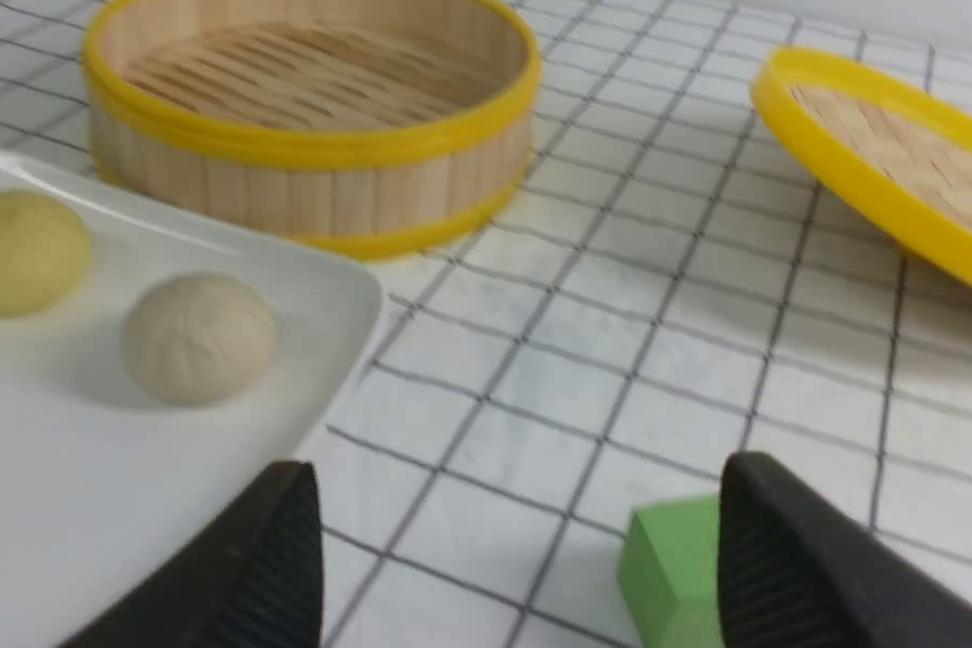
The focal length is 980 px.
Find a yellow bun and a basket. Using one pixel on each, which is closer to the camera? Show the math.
Yellow bun: at (12, 243), depth ≈ 36.9 cm
Basket: at (311, 86), depth ≈ 52.6 cm
Depths: 36.9 < 52.6
Answer: yellow bun
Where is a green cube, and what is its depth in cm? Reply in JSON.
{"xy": [668, 568], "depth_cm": 27.2}
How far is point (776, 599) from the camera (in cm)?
9.9
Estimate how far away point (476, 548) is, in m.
0.315
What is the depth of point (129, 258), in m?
0.417
